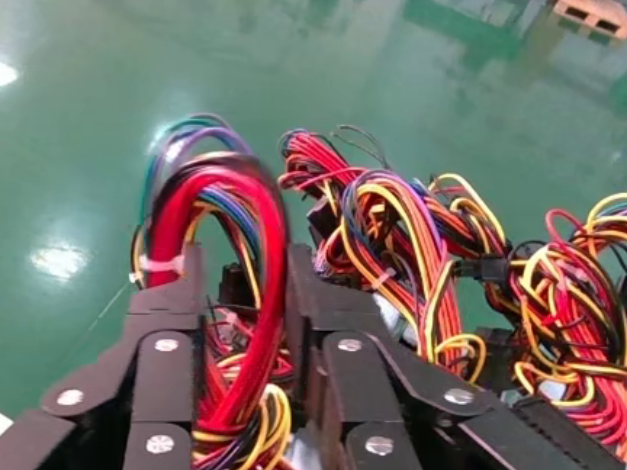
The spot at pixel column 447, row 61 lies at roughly 344.6 centimeters from the camera.
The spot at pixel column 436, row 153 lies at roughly 270.8 centimeters from the camera.
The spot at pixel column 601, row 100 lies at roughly 363.1 centimeters from the camera.
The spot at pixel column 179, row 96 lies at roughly 234.6 centimeters from the camera.
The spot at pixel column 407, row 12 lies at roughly 380.2 centimeters from the camera.
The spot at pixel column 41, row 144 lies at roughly 184.1 centimeters from the camera.
